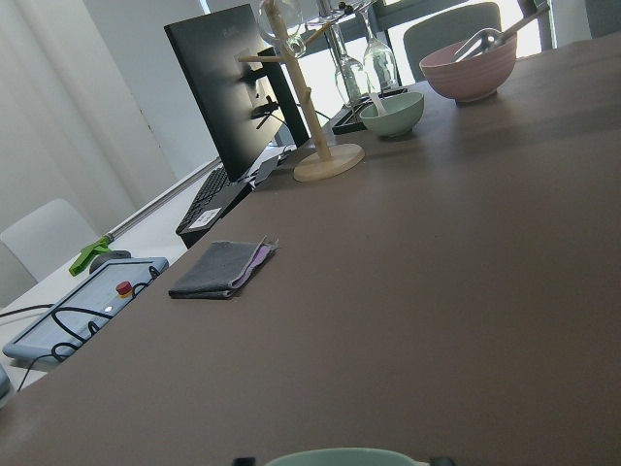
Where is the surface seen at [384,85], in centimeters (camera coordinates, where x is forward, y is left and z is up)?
(110.4, -18.0, 36.6)

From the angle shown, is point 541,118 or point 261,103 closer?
point 541,118

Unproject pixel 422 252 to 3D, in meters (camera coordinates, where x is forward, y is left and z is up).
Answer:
(0.527, -0.130, -0.020)

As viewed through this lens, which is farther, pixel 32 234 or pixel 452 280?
pixel 32 234

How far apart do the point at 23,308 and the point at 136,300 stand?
0.597 meters

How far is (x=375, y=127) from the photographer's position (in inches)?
35.50

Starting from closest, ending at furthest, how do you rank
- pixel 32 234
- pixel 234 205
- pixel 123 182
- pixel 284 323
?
pixel 284 323
pixel 234 205
pixel 32 234
pixel 123 182

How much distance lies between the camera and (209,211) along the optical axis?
3.416ft

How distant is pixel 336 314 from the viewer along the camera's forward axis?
485 millimetres

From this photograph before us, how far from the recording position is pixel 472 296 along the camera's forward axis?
43.4 cm

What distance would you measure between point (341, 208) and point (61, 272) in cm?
93.2

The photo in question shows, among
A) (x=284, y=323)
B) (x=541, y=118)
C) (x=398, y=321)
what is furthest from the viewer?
(x=541, y=118)

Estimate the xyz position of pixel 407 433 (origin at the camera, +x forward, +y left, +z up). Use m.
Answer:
(0.333, -0.071, -0.146)

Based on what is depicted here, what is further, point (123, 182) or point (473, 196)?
point (123, 182)

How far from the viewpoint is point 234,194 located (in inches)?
42.35

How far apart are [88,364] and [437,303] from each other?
1.445ft

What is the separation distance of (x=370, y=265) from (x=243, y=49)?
75.2cm

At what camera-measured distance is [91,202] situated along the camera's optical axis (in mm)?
2472

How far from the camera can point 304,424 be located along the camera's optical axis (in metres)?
0.373

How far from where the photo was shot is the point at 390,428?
1.118 ft

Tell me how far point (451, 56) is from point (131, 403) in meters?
0.926

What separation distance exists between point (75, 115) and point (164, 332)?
2.198 meters

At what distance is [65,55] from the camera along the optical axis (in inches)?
86.38
